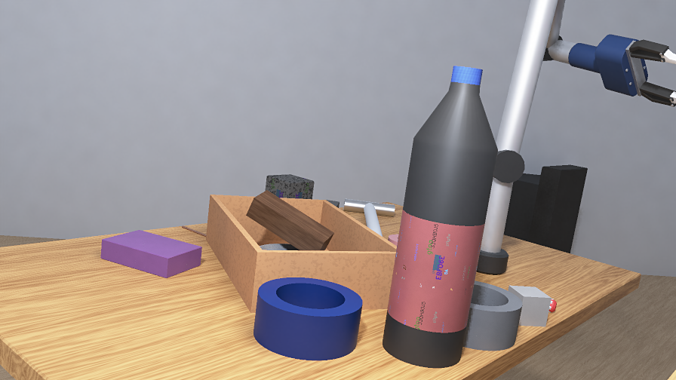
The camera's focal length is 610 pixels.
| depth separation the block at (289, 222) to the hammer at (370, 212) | 36.2 cm. |
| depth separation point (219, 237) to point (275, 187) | 141.2 cm. |
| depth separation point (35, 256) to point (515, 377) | 155.6 cm. |
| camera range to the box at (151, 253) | 79.9 cm. |
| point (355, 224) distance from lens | 91.8 cm. |
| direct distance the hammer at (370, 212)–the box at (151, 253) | 54.4 cm. |
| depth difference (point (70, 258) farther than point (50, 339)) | 23.0 cm. |
